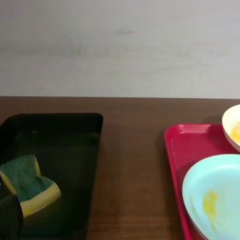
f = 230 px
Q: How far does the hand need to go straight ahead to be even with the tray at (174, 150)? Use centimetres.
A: About 28.0 cm
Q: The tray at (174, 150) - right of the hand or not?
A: Yes
